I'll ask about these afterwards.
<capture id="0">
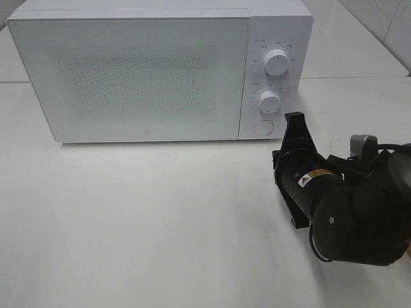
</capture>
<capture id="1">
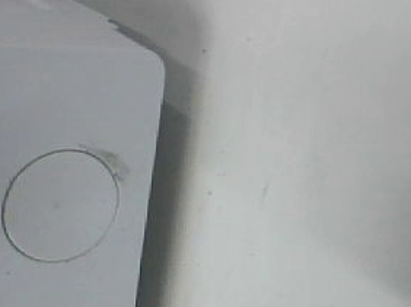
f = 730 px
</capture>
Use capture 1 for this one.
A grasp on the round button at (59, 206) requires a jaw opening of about 0.034m.
